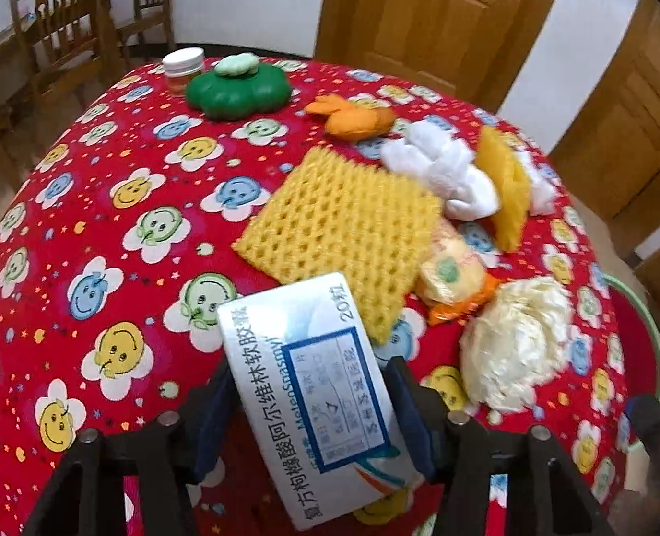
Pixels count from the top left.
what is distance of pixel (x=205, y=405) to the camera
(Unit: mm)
78 mm
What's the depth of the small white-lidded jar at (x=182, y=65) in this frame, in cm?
19.8 cm
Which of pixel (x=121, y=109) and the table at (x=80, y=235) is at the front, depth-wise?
the table at (x=80, y=235)
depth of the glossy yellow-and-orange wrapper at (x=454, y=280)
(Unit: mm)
135 mm
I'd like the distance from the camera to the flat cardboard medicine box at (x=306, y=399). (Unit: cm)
9.0 cm
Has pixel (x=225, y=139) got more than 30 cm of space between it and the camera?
no
